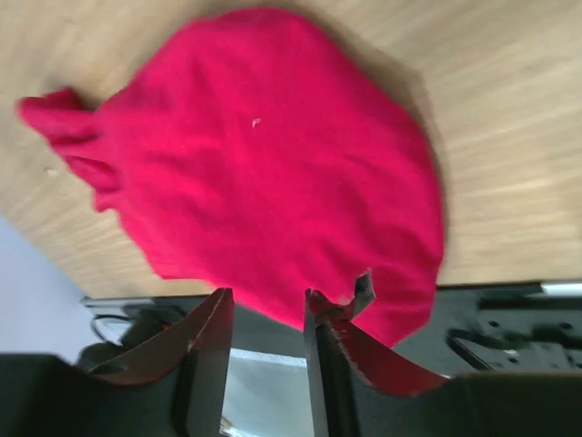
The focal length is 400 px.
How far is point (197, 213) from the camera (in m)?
0.254
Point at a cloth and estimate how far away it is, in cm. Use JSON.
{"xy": [263, 172], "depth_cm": 22.7}
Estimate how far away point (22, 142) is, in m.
0.464
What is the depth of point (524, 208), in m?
0.209
